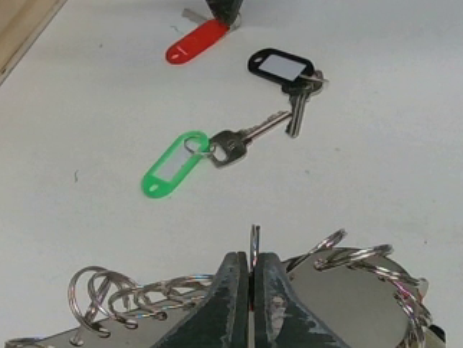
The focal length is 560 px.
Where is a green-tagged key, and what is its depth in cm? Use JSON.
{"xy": [187, 150], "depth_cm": 31.6}
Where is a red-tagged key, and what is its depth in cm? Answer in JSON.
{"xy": [210, 30], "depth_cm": 38.4}
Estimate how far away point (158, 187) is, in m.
0.305
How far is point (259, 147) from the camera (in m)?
0.309
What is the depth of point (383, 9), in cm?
36.0
